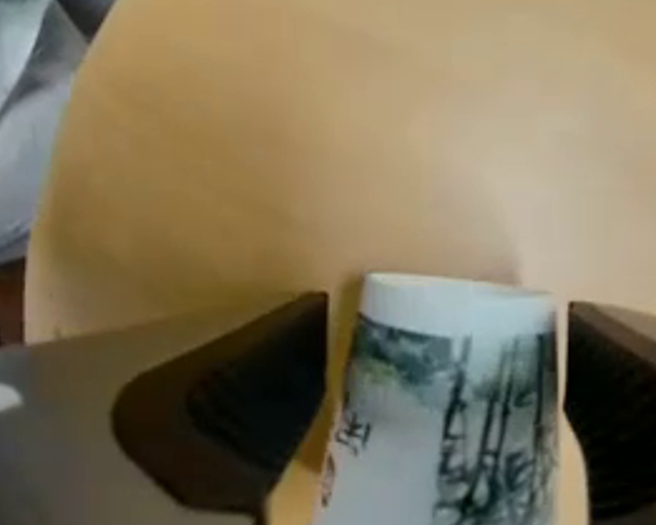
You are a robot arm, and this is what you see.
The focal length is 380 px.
<question>How far do you reckon the point at (x=262, y=111) is from the point at (x=129, y=214)? (Unit: inches)</question>
<answer>2.7 inches or so.</answer>
<question>How far do you reckon the point at (x=152, y=239) is from the point at (x=536, y=79)? (Unit: inches)</question>
<answer>6.3 inches or so.</answer>
<question>How far do you reckon the point at (x=431, y=104) is from the point at (x=209, y=239)? (Unit: inches)</question>
<answer>3.8 inches or so.</answer>
